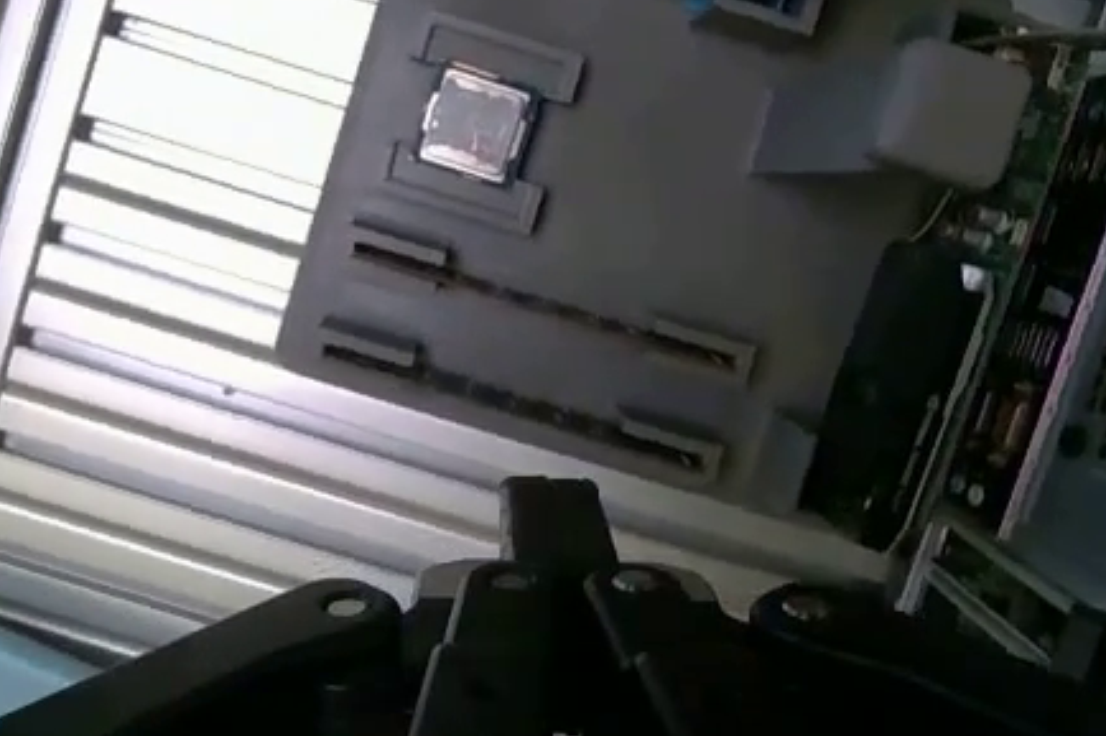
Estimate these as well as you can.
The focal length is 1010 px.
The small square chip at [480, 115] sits 34.5 cm from the camera.
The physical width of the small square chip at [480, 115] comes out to 3.5 cm.
